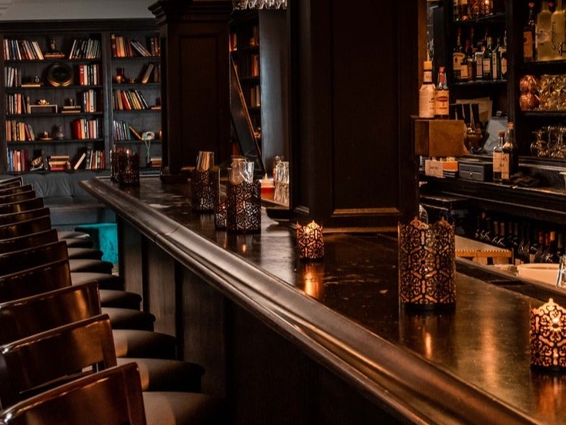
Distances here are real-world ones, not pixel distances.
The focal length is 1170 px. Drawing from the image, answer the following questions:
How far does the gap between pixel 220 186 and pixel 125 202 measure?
168 cm

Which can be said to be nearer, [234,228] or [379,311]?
[379,311]

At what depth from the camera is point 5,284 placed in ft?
11.3

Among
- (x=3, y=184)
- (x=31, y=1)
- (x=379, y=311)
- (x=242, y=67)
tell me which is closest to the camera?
(x=379, y=311)

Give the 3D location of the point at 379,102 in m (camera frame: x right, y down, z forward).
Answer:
(0.37, -0.42, 4.51)

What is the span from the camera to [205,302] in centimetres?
499

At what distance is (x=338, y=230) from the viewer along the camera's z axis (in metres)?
4.49

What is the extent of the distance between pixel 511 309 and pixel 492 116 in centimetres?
567

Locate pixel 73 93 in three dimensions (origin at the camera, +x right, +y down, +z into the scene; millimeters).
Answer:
(-2891, -1635, 16265)

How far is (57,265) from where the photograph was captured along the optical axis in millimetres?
3743

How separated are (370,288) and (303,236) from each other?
0.62m

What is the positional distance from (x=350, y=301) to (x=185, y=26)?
527 centimetres

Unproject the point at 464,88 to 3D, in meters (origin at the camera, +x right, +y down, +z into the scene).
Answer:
(1.31, -0.89, 8.42)

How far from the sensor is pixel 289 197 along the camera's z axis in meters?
4.90

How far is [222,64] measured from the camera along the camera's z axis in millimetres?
7905

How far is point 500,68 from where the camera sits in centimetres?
768

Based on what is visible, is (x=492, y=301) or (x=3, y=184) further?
(x=3, y=184)

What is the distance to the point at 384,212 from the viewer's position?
453 cm

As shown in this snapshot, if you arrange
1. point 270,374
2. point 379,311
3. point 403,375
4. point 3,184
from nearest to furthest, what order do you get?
point 403,375
point 379,311
point 270,374
point 3,184

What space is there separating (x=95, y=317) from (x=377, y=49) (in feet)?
6.75

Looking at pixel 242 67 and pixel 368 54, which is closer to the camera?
pixel 368 54

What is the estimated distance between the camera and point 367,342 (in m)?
2.37

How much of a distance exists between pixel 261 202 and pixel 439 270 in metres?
2.71
